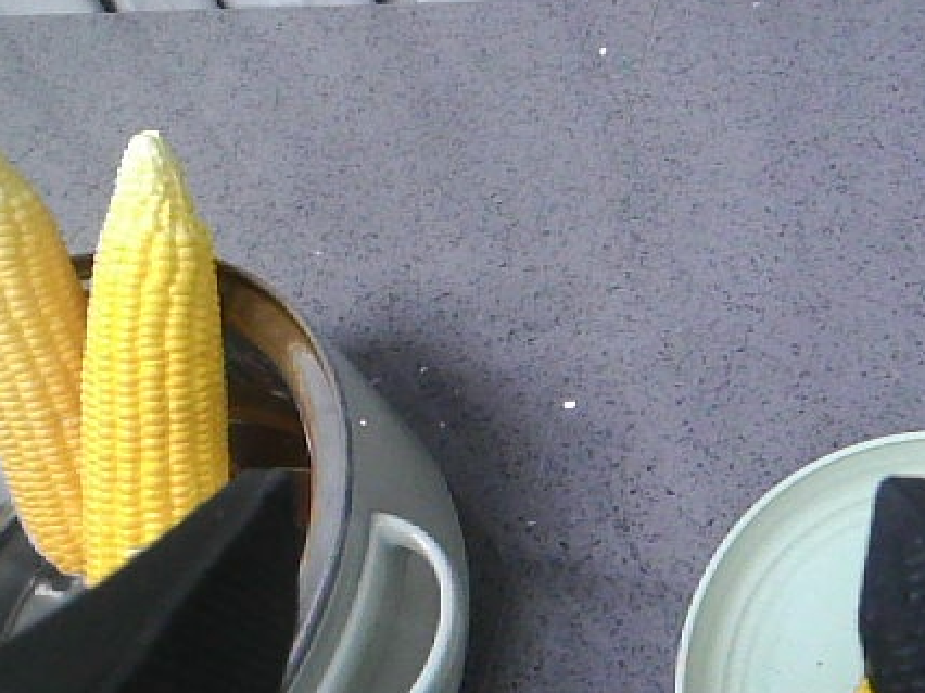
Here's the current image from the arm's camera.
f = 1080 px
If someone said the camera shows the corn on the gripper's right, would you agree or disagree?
Disagree.
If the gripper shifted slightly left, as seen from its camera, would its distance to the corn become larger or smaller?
Smaller.
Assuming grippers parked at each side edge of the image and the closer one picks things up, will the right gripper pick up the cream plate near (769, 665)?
Yes.
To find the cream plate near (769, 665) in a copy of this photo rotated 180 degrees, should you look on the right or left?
Left.
